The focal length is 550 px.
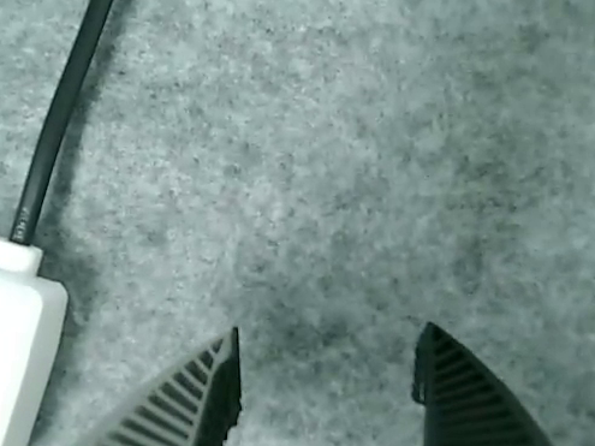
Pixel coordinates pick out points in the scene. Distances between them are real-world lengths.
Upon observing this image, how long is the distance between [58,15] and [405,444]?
137mm

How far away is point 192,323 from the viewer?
13.3 cm

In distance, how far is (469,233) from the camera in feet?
0.448

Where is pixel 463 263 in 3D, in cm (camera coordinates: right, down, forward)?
(4.1, 1.0, 13.7)

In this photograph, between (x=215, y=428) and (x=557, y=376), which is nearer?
(x=215, y=428)

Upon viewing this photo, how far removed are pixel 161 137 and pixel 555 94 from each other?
98 mm

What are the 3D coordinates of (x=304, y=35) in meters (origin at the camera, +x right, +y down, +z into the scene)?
(0.002, -0.046, 0.136)

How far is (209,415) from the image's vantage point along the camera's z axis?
9.8 centimetres

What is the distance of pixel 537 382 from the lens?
0.456ft

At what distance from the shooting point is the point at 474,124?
0.137 meters

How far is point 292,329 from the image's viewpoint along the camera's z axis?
0.445ft

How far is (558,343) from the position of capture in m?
0.138

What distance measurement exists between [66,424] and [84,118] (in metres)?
0.077

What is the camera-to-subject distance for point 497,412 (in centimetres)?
9.1

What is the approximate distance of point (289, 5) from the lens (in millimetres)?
135

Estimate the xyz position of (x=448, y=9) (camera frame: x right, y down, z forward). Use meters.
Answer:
(0.037, -0.052, 0.136)

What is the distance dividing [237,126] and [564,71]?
0.081 metres

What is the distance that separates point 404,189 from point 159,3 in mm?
75

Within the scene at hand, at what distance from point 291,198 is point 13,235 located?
6.6cm
